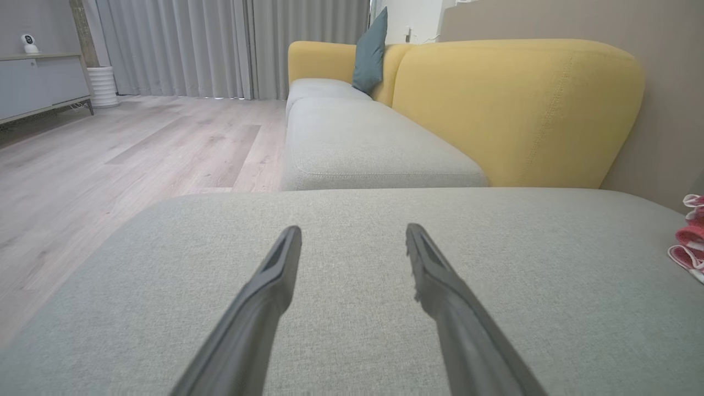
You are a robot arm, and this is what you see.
is the spot at pixel (138, 87) nearer to camera compared to the spot at pixel (114, 124)
no
Depth comparison between the spot at pixel (355, 140) and the spot at pixel (80, 42): which is farther?
the spot at pixel (80, 42)
If I drew a straight line from the spot at pixel (478, 203) to the spot at pixel (355, 140), how long would it be?
They're about 0.43 metres apart.
What's farther from the viewpoint: the spot at pixel (80, 181) or the spot at pixel (478, 203)?
The farther one is the spot at pixel (80, 181).
the camera and the spot at pixel (509, 117) less than 0.37 metres apart?
no
Estimate the distance that separates the spot at pixel (138, 87) and the spot at pixel (114, 124).
1.55 metres
